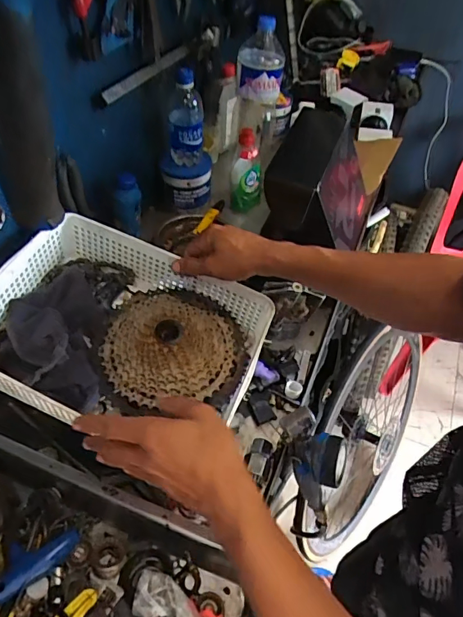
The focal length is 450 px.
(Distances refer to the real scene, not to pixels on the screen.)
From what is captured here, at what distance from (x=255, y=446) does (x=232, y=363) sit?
109 millimetres

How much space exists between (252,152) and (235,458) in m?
0.653

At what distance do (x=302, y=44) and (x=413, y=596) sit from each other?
59.50 inches

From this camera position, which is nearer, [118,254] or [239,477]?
[239,477]

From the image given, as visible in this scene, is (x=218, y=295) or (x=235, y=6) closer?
(x=218, y=295)

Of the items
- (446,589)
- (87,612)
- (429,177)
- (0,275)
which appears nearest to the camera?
(446,589)

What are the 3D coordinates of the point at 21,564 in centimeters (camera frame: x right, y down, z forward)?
(-20.4, 24.8, 43.2)

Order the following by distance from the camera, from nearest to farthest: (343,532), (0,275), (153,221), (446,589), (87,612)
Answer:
(446,589) < (87,612) < (0,275) < (153,221) < (343,532)

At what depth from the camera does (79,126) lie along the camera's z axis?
0.656m

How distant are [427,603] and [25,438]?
0.501 metres

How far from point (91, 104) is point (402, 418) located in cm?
113.0

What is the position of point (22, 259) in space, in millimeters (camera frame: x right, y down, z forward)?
(-271, -64, 577)

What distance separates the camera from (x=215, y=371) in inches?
21.75

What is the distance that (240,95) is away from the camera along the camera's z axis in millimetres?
914

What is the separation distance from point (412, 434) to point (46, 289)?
133.1cm

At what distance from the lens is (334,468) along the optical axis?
548mm

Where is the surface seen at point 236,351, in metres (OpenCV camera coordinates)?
(0.006, 0.056, 0.577)

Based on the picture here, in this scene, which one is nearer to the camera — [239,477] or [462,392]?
[239,477]

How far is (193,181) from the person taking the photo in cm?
87.0

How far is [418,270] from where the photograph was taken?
45.7cm

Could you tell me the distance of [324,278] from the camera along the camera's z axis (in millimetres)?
511

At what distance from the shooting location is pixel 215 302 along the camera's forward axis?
63.0 cm

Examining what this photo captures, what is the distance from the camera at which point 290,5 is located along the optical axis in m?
1.167
